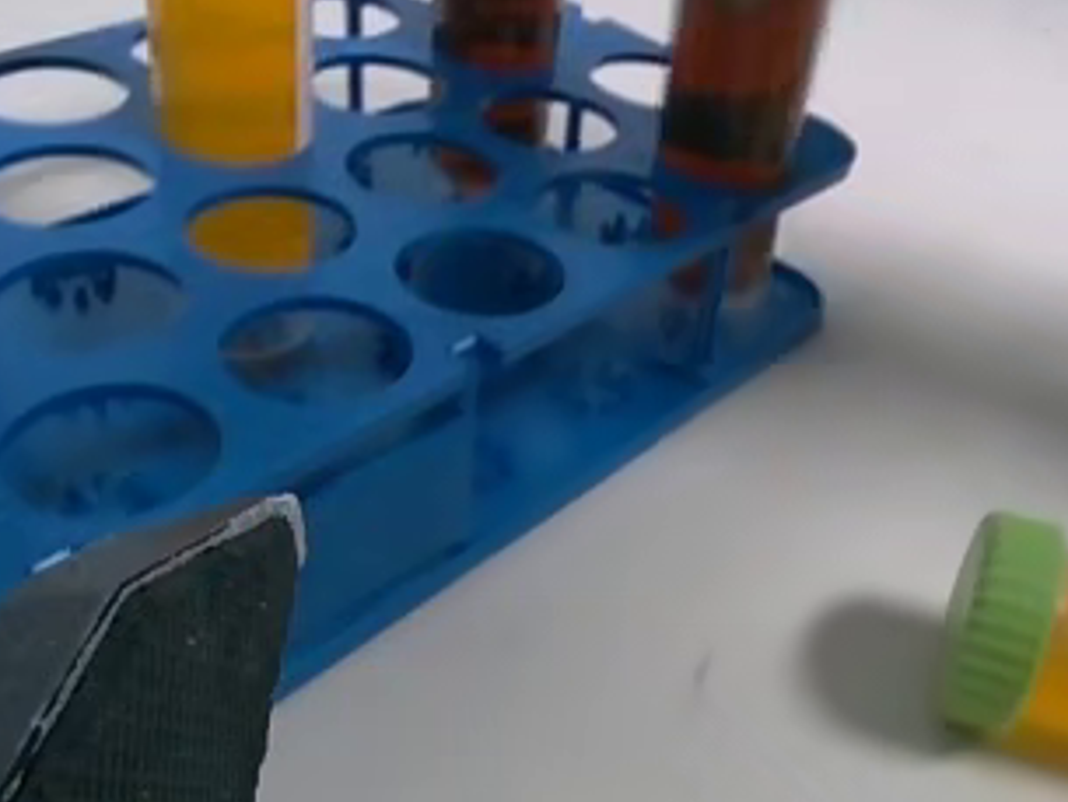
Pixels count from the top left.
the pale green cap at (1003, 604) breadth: 15mm
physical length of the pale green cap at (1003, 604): 34mm
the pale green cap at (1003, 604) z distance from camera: 206mm
